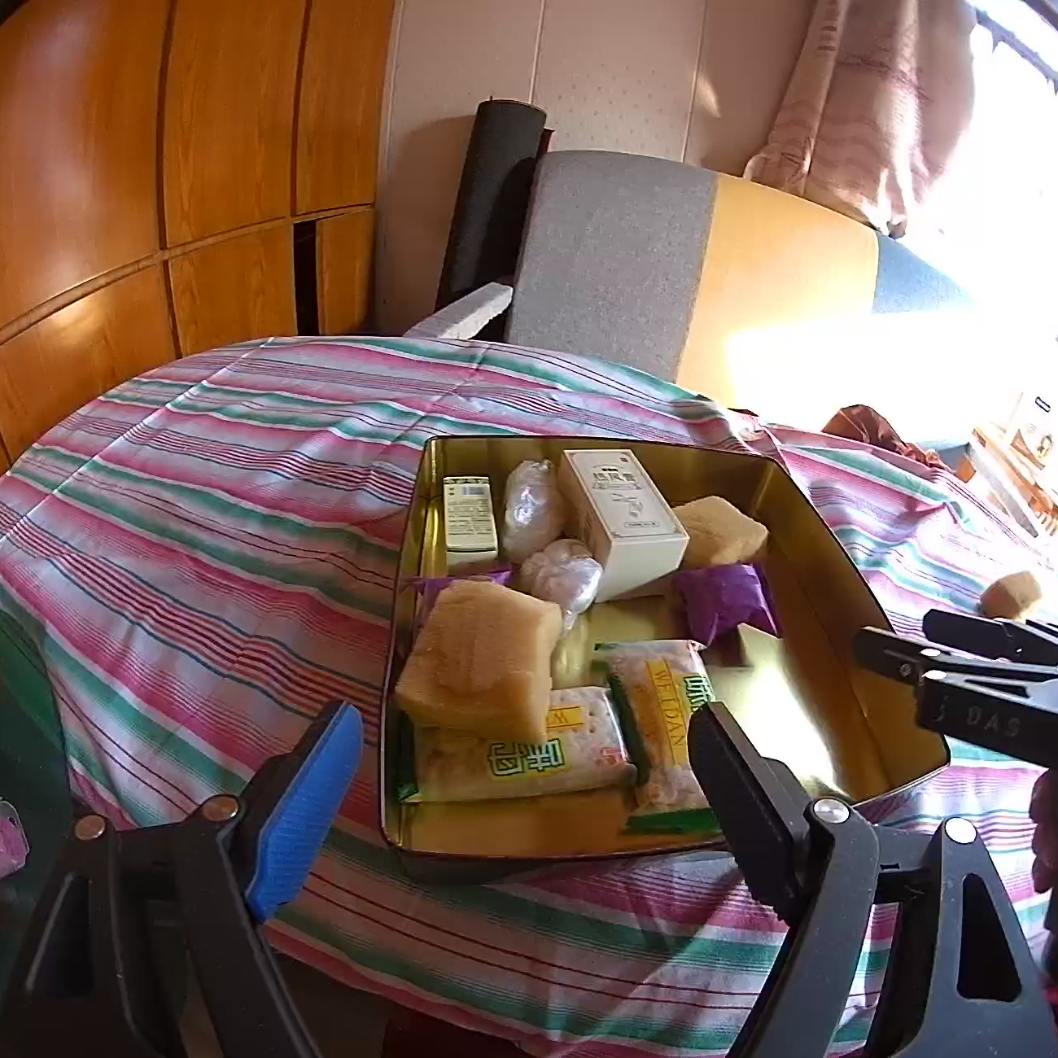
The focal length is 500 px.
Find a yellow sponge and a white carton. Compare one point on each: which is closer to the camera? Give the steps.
Yellow sponge: at (474, 674), depth ≈ 19.2 cm
White carton: at (628, 526), depth ≈ 28.1 cm
Comparison: 19.2 < 28.1
Closer: yellow sponge
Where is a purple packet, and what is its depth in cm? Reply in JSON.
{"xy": [723, 596], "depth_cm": 27.7}
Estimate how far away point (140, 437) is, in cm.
41.3
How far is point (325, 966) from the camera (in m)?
0.149
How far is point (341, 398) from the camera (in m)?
0.482
